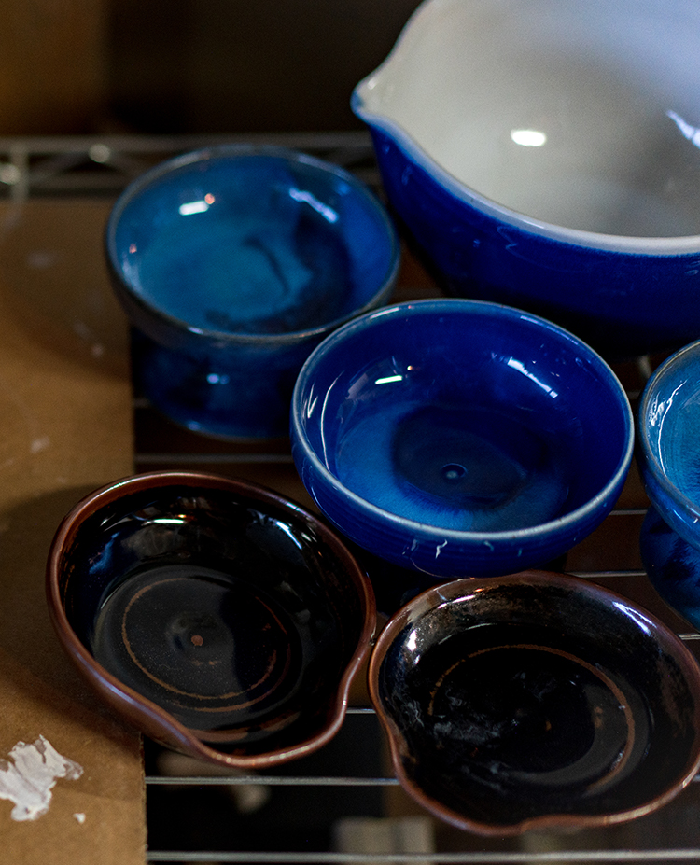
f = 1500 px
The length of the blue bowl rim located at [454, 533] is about 12.7 cm.
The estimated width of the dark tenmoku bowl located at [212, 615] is 12.4 cm.
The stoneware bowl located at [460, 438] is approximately 13.6 cm in width.
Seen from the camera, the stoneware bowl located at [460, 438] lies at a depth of 61.1 cm.
